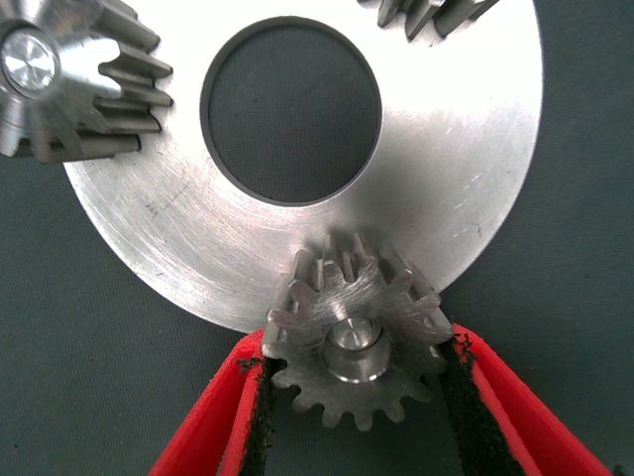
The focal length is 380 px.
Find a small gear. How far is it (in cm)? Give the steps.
Position in the image: (358, 326)
Opposite edges: (277, 296), (431, 373)
Size in pixels = sqrt((431 - 277)**2 + (373 - 296)**2) = 172 px
True size ~ 3.7 cm
Depth = focal length * true size / size in pixels = 380 * 3.7 / 172 = 8.2 cm
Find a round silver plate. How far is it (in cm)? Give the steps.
Position in the image: (439, 183)
Opposite edges: (66, 165), (528, 165)
Size in pixels = 528 - 66 = 462 px
True size ~ 13.5 cm
Depth = focal length * true size / size in pixels = 380 * 13.5 / 462 = 11.1 cm
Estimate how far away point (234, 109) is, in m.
0.11
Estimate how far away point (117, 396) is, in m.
0.14
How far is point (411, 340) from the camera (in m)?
0.08
